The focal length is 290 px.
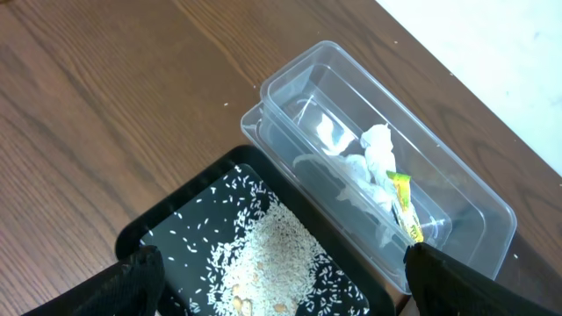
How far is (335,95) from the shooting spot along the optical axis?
1.350 ft

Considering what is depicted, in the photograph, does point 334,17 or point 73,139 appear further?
point 334,17

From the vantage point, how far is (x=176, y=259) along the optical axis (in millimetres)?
317

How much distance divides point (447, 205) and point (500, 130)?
0.26 m

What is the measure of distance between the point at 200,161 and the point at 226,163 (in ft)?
0.11

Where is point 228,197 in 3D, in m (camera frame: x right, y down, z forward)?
(-0.068, 0.048, 0.357)

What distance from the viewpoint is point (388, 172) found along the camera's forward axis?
398 millimetres

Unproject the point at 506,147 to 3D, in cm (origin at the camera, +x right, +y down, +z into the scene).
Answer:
(41.4, -2.0, 52.3)

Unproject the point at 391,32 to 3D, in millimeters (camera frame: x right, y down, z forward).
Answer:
(214, -251, 561)

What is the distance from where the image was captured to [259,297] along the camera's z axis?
0.32 meters

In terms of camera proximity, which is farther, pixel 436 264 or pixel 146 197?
pixel 146 197

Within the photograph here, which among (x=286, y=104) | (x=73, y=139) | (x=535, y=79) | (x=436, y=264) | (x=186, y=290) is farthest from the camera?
(x=535, y=79)

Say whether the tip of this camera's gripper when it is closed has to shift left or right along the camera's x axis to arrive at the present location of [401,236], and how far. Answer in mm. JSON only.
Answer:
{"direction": "right", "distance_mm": 123}

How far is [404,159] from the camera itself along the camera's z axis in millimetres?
401

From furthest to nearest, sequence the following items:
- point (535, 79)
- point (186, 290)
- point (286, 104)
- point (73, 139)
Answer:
point (535, 79) → point (286, 104) → point (73, 139) → point (186, 290)

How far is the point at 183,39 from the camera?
16.87 inches

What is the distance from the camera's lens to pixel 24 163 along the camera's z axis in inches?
12.37

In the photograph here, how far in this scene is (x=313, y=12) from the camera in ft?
1.72

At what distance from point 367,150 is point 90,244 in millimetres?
353

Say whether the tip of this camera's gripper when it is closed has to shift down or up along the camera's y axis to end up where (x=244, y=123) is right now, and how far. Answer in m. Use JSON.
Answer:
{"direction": "up", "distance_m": 0.083}

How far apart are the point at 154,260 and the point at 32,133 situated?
35.0 centimetres

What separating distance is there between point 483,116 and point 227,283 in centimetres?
54.3

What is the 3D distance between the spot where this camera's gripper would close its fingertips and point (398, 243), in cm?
25.7

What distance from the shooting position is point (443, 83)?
21.43 inches

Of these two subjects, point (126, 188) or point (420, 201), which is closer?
point (126, 188)

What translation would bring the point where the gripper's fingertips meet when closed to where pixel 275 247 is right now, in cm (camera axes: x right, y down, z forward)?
(-0.8, 7.4, 25.3)

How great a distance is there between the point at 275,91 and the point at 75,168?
0.814ft
